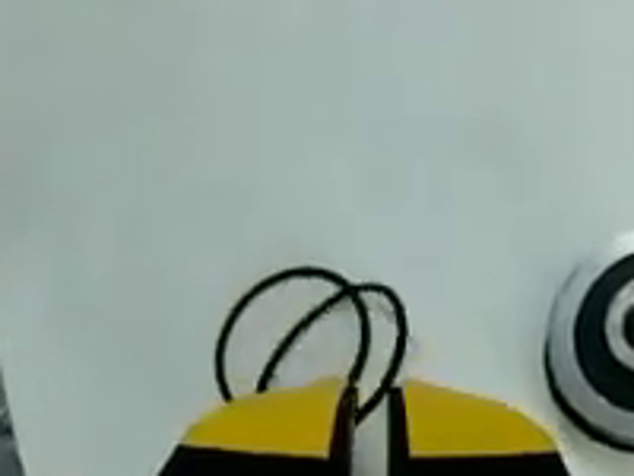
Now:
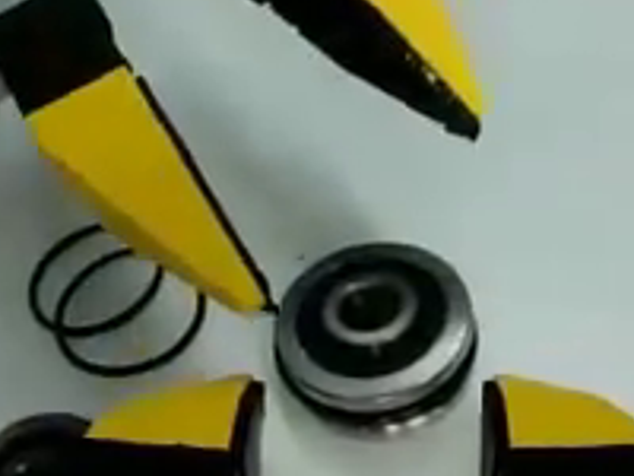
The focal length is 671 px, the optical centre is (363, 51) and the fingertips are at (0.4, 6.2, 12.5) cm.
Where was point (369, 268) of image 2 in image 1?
out of view
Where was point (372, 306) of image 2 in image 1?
out of view
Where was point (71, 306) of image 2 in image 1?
[280, 371]
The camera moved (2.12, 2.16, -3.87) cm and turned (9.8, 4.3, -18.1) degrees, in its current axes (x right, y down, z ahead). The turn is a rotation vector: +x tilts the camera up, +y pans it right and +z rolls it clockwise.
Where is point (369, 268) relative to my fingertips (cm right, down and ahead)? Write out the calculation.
In image 1: out of view, so can't triangulate
Estimated depth ≈ 14.0 cm
Right of the camera ≈ 0.1 cm
Down from the camera ≈ 4.7 cm
Offset = (right, down, depth) - fingertips = (0.1, 4.7, 14.0) - (0.4, 6.2, 12.5) = (-0.3, -1.5, 1.5) cm
Would the fingertips close on that exact spot? maybe
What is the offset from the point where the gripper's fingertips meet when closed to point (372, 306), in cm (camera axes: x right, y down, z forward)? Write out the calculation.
In image 1: out of view, so can't triangulate
Estimated depth ≈ 13.1 cm
Right of the camera ≈ 0.2 cm
Down from the camera ≈ 5.2 cm
Offset = (right, down, depth) - fingertips = (0.2, 5.2, 13.1) - (0.4, 6.2, 12.5) = (-0.2, -1.0, 0.6) cm
Would the fingertips close on that exact spot? maybe
